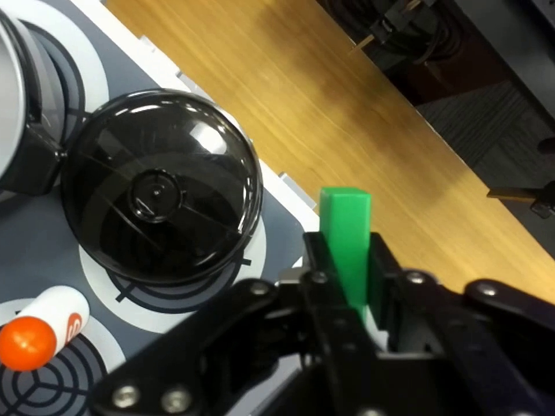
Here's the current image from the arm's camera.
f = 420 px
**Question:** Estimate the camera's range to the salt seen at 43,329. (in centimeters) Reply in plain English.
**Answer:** In this image, the depth of the salt seen at 43,329 is roughly 21.9 cm.

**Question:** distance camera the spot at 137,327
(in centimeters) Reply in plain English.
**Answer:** The distance from the camera to the spot at 137,327 is 27.6 cm.

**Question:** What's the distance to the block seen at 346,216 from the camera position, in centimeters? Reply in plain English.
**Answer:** The block seen at 346,216 sits 16.8 cm from the camera.

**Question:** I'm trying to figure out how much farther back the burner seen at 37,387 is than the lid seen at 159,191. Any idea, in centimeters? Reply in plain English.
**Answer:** The extra depth of the burner seen at 37,387 over the lid seen at 159,191 is 4.1 cm.

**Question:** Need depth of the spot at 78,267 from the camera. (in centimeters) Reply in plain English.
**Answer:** The photo places the spot at 78,267 at a depth of 26.8 cm.

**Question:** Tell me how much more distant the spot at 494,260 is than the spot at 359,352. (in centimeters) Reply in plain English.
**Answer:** The depth of the spot at 494,260 minus the depth of the spot at 359,352 comes out to 75.8 cm.

